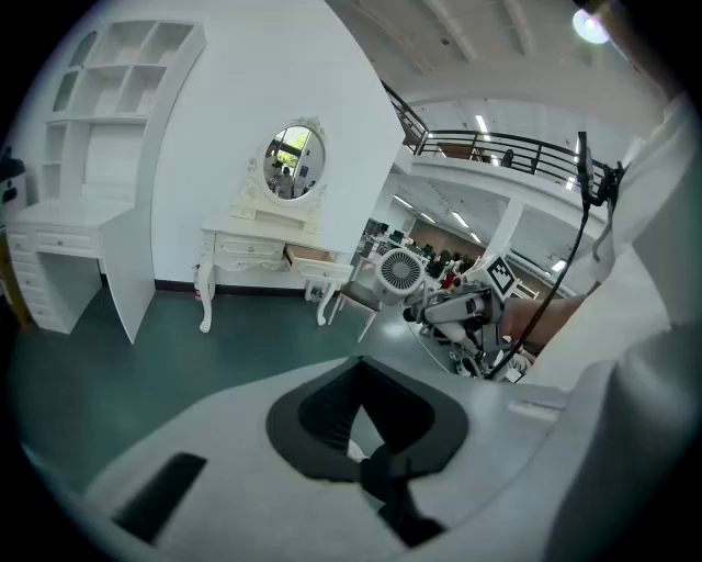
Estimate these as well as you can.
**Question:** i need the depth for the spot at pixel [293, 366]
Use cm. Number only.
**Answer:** 109.7

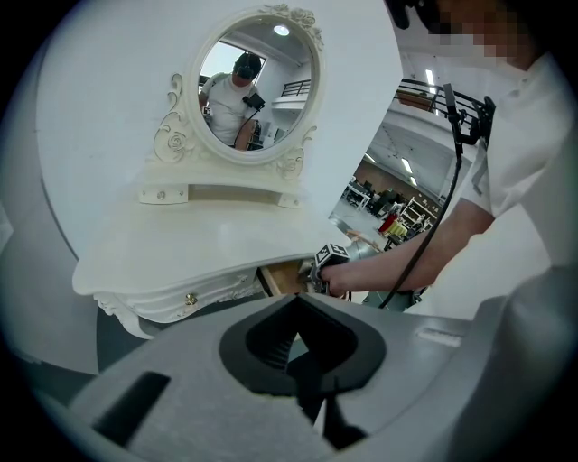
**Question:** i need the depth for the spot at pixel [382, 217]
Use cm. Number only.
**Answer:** 474.1

